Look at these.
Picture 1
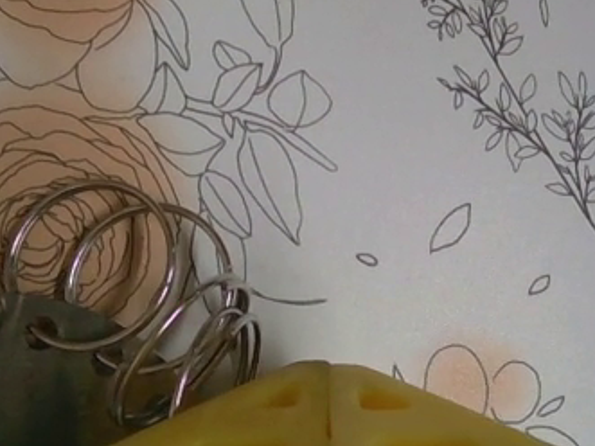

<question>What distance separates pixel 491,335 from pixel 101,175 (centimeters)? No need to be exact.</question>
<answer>Estimated: 6 cm.</answer>
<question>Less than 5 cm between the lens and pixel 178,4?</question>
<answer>No</answer>
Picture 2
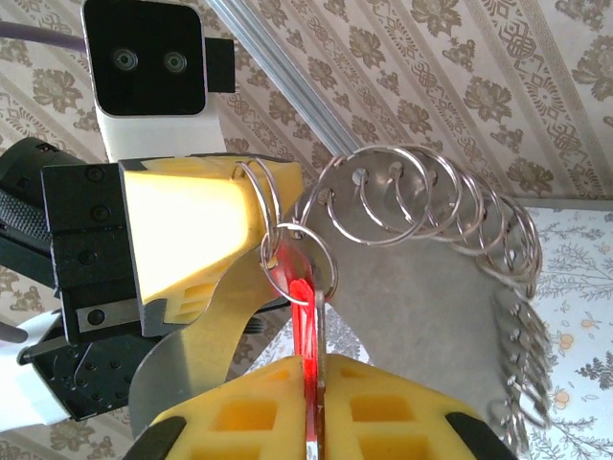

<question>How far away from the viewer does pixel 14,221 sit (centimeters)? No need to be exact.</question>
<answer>It's about 19 cm away.</answer>
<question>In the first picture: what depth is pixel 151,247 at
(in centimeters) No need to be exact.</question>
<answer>The depth is 10 cm.</answer>
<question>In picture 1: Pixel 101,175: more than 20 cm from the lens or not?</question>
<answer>No</answer>
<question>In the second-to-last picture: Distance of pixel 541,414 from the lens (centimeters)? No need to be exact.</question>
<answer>It's roughly 11 cm from the lens.</answer>
